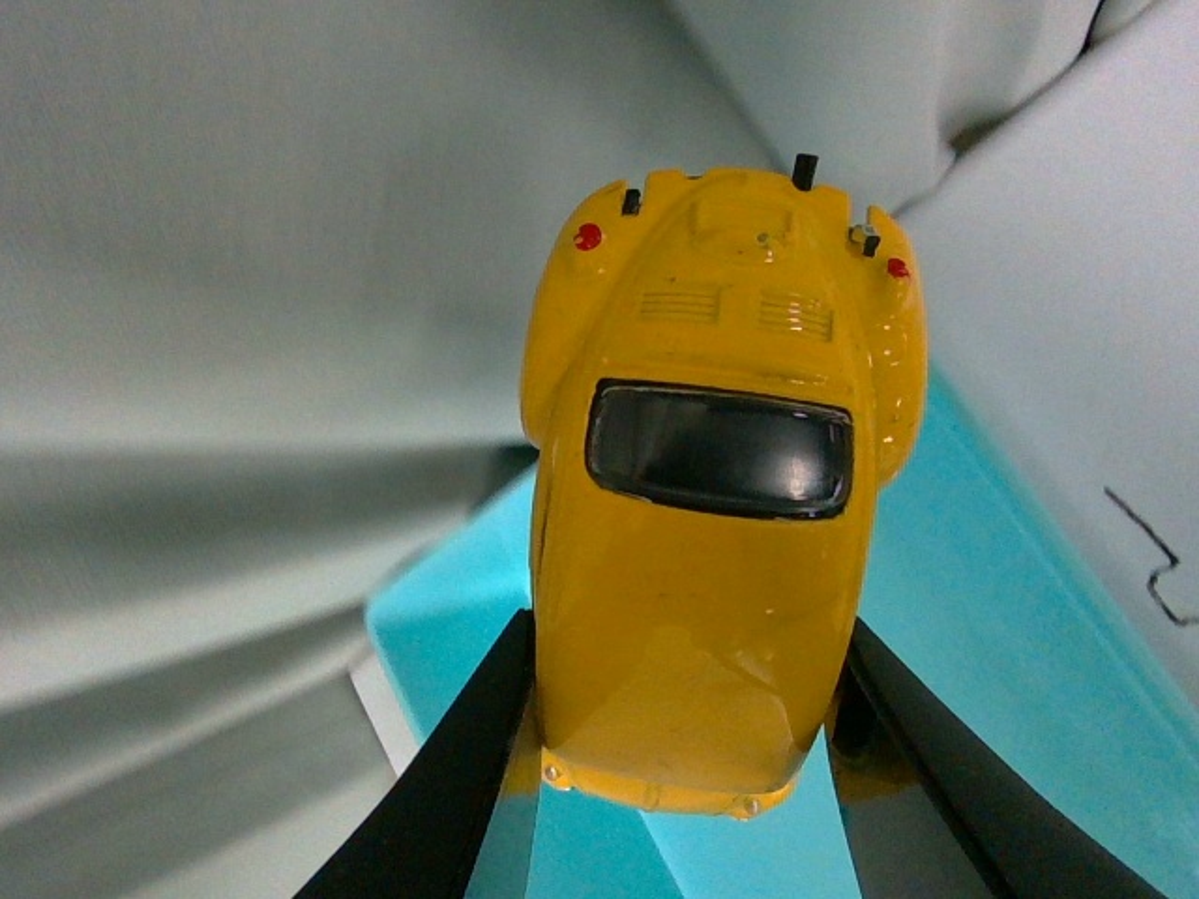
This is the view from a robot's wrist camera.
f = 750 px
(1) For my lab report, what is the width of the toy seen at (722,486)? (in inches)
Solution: 1.4in
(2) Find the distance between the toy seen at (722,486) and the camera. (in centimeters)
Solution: 7.4cm
